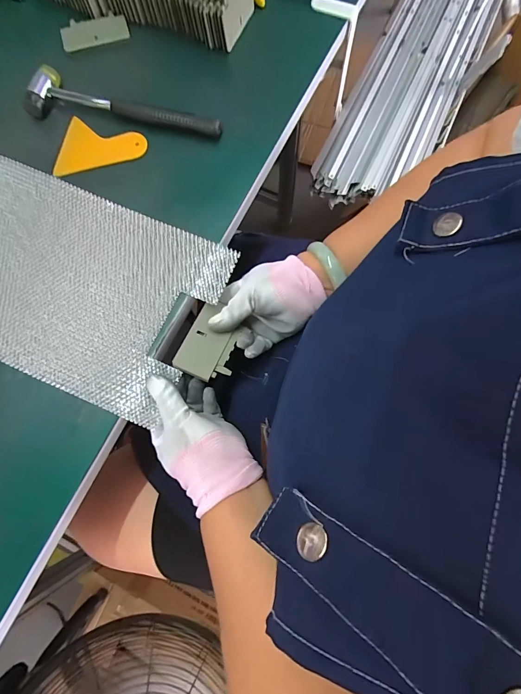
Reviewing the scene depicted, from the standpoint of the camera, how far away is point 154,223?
378mm

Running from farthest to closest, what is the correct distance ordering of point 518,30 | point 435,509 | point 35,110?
point 518,30 → point 35,110 → point 435,509

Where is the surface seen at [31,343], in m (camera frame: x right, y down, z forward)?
(-0.228, -0.003, 0.348)

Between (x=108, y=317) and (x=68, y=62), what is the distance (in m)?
0.398

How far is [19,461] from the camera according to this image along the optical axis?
14.27 inches

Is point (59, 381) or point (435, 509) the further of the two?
point (59, 381)

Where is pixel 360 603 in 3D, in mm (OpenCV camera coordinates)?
(37, 94, 128)

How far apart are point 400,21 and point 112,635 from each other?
1232 millimetres

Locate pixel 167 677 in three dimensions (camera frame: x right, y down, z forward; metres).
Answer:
(-0.157, 0.555, 0.585)

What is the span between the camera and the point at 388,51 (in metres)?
0.624

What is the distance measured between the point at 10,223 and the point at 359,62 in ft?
2.889

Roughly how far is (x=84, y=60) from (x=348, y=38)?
1.193ft

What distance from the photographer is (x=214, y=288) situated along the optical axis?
36.7 centimetres

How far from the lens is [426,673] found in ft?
0.349

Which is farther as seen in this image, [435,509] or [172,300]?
[172,300]

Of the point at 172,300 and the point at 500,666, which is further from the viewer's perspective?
the point at 172,300

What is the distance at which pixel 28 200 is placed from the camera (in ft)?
1.264

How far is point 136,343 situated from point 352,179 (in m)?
0.437

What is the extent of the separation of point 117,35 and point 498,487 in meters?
0.617

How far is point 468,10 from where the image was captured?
2.184 feet

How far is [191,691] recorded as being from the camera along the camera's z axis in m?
0.579

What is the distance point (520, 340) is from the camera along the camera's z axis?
13.3 cm

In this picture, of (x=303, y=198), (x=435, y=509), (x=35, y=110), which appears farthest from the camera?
(x=303, y=198)
